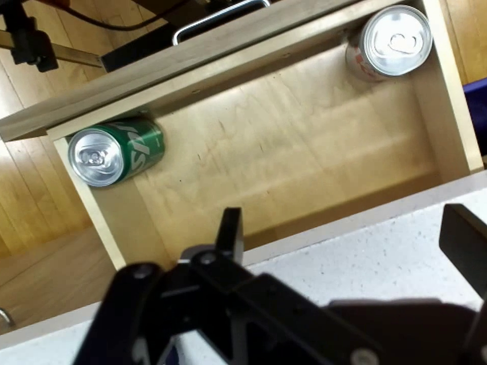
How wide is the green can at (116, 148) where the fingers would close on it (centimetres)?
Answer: 5.4 cm
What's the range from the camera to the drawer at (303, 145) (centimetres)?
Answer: 42.8 cm
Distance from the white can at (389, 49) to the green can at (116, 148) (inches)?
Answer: 9.9 in
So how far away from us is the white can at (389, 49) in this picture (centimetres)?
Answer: 30.2 cm
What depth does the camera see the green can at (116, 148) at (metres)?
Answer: 0.334 m
